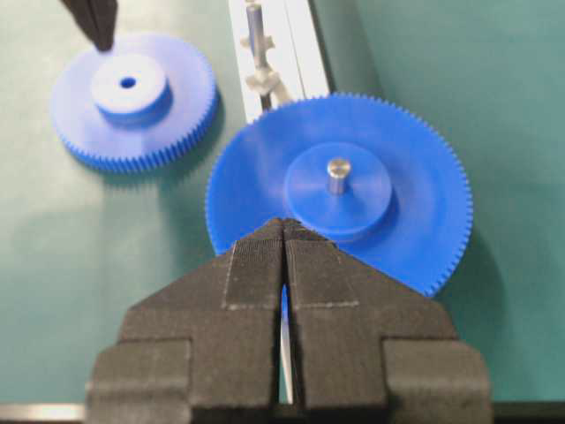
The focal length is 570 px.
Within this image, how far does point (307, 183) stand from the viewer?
0.31 m

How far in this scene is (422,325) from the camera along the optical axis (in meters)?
0.09

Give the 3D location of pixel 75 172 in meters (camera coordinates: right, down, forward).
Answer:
(-0.138, -0.032, 0.389)

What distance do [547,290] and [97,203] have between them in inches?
11.22

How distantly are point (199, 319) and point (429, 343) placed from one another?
3.6 cm

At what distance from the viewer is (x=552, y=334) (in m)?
0.33

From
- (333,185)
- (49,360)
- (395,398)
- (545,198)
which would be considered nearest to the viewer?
(395,398)

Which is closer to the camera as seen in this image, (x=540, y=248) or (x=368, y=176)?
(x=368, y=176)

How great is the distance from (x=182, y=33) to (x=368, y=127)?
7.57 inches

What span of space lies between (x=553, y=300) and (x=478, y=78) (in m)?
0.17

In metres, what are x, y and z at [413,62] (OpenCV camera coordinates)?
(0.100, -0.117, 0.424)

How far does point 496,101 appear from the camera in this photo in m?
0.40

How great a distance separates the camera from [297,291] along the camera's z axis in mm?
106

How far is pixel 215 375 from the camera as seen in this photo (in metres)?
0.08

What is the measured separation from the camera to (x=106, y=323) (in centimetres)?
33.8

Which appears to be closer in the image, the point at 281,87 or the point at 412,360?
the point at 412,360

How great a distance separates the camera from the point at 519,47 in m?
0.43

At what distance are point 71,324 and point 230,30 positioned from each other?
0.25 metres

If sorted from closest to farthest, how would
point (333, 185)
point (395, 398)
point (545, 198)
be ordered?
point (395, 398) < point (333, 185) < point (545, 198)

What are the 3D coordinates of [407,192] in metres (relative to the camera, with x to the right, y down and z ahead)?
(0.071, -0.016, 0.316)

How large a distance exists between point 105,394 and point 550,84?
0.41 meters

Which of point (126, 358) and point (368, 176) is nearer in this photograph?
point (126, 358)

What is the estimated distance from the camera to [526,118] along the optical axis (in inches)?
15.58
